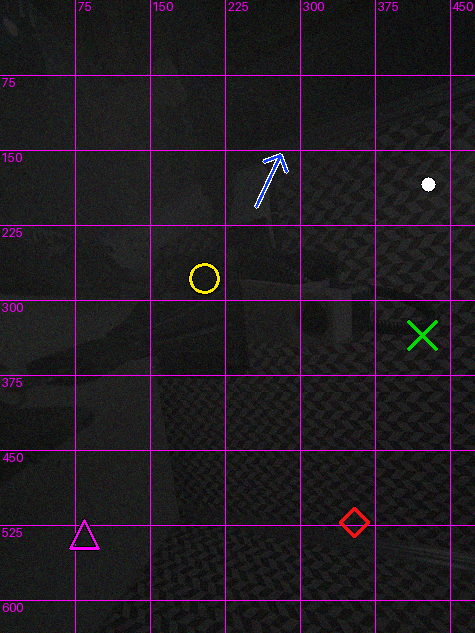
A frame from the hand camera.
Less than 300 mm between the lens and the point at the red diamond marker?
no

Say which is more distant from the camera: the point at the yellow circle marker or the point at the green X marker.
point at the green X marker

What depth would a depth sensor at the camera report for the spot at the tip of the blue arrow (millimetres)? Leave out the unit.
683

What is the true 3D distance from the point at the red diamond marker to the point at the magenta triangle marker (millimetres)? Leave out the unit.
641

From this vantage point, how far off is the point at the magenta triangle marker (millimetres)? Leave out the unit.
488

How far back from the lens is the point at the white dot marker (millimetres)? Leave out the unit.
612

